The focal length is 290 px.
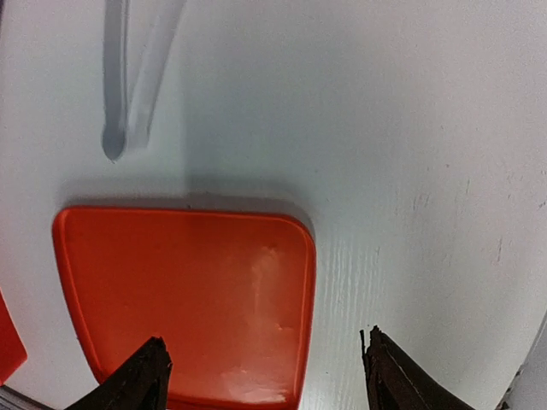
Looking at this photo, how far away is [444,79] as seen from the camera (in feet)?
0.471

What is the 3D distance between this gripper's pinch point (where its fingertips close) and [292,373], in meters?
0.132

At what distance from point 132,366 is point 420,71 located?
19.5cm

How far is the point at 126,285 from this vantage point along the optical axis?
0.189 metres

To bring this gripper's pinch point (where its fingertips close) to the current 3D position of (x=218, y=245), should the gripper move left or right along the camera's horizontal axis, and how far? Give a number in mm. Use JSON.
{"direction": "left", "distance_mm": 29}

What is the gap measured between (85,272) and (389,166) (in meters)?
0.223

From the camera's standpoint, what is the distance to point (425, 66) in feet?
0.468

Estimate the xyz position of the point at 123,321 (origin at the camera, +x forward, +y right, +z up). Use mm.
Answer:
(197, -111, -90)

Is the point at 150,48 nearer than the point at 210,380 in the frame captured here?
Yes

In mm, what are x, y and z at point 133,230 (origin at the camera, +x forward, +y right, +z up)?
(178, -87, -16)

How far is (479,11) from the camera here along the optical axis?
128 millimetres

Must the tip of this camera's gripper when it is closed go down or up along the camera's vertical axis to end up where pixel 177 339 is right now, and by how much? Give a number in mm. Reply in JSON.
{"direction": "down", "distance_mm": 48}

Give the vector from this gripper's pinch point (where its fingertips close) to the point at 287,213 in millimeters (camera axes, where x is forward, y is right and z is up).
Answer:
(76, 12, 47)

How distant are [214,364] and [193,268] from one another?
84mm

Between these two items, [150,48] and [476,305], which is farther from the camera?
[476,305]

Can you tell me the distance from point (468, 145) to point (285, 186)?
0.119 m

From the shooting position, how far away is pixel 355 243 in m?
0.171

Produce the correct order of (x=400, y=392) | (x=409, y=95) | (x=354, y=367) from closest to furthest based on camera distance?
(x=400, y=392), (x=409, y=95), (x=354, y=367)

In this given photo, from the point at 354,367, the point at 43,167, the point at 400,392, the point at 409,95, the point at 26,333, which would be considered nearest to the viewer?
the point at 400,392

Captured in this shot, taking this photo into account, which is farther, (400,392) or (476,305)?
(476,305)

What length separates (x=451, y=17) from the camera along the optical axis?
0.132m

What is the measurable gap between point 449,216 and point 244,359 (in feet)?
0.572

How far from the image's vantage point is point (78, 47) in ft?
0.493

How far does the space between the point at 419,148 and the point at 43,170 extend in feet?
0.840

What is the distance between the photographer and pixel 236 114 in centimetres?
15.8

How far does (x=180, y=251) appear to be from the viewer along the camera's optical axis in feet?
0.587

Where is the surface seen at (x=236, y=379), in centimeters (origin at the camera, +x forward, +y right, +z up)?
(20.4, -2.5, -13.8)
